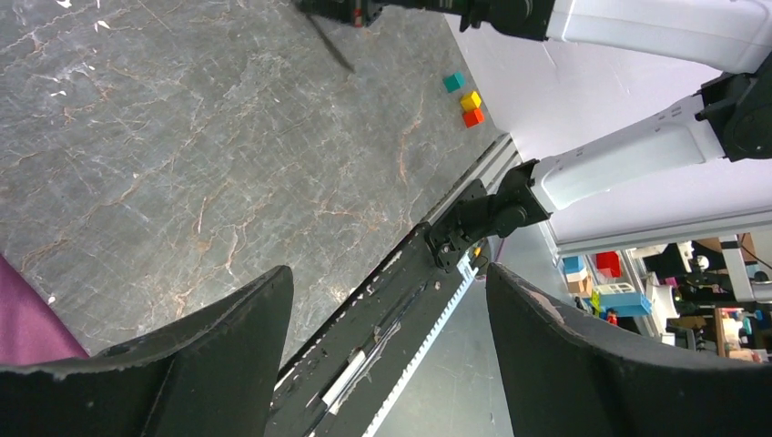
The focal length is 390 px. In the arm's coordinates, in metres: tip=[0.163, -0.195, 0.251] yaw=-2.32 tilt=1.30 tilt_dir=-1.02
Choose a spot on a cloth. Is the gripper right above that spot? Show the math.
Cloth: pixel (35, 337)
Where the gripper would land: (178, 309)
Error right in the image ≈ -0.084 m
Error up in the image ≈ -0.022 m
Image right, in the arm's axes = (cos(yaw), sin(yaw)) = (cos(-2.32), sin(-2.32)) = (-0.681, -0.732)
Image up, in the arm's axes = (-sin(yaw), cos(yaw)) = (0.732, -0.681)
Move = error right * image right + error up * image up = -0.084 * (-0.681, -0.732) + (-0.022) * (0.732, -0.681) = (0.041, 0.076) m
Target = tip + move = (0.163, -0.195) + (0.041, 0.076) = (0.204, -0.119) m
Length of the move = sqrt(0.041^2 + 0.076^2) = 0.086 m
Lined up (within 0.02 m)? 0.086 >= 0.02, so no
